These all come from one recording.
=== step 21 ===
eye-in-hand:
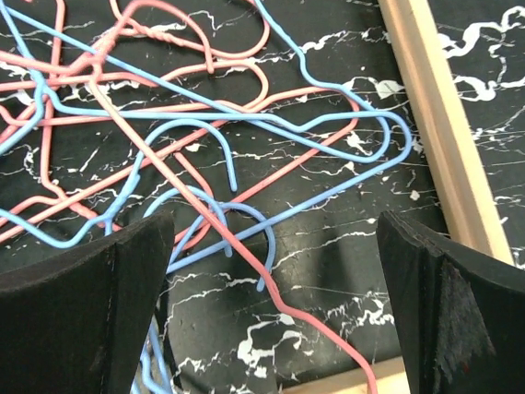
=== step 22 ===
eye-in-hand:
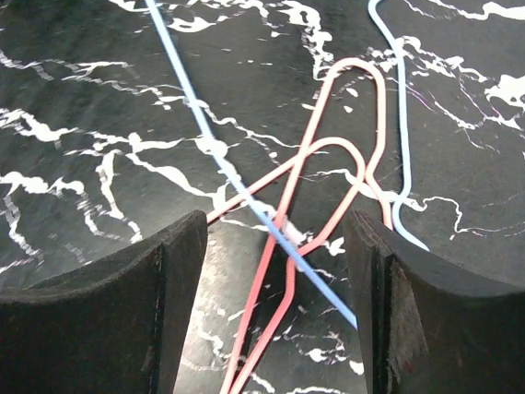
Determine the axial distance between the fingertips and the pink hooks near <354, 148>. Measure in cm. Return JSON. {"answer_cm": 6.6}
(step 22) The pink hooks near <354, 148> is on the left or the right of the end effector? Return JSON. {"answer": "right"}
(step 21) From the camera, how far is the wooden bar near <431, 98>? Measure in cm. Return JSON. {"answer_cm": 23.4}
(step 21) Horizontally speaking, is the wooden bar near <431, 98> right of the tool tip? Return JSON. {"answer": true}
